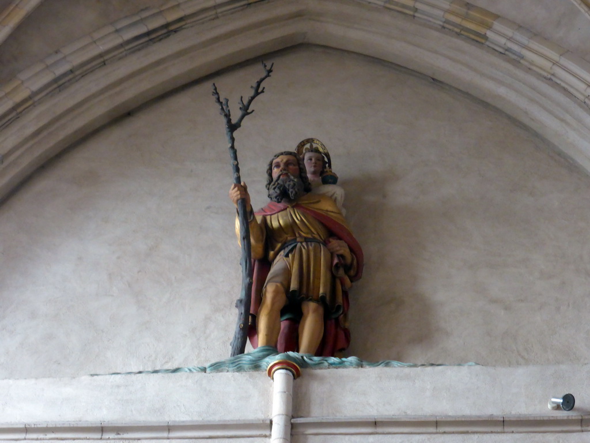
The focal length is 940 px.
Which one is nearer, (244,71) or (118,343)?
(118,343)

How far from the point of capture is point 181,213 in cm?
702

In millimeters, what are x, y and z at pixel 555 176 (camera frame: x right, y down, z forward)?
(1934, -331, 6941)

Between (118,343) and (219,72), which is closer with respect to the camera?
(118,343)

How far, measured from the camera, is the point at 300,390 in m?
4.52

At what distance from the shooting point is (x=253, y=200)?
23.2 ft

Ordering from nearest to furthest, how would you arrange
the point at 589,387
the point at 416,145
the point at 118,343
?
the point at 589,387 → the point at 118,343 → the point at 416,145

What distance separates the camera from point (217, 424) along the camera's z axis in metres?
4.40

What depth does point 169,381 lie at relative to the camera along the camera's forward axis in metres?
4.63

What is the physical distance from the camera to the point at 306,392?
452 cm

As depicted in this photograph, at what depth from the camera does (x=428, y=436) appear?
4.28 m

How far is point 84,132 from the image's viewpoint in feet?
25.4

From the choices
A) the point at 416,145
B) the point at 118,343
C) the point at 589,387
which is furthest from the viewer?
the point at 416,145

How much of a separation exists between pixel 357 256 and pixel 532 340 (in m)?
1.23

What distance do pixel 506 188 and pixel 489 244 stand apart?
1.94 ft

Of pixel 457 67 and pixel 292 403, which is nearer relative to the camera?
pixel 292 403

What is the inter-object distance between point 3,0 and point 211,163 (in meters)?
2.03

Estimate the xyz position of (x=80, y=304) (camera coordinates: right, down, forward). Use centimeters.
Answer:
(-149, 58, 648)

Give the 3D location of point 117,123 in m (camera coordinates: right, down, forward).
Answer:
(-1.49, -0.82, 7.86)

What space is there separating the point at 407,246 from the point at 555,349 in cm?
130

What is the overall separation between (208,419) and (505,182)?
11.1 ft

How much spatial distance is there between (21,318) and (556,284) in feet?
11.9

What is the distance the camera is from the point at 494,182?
6.93 m
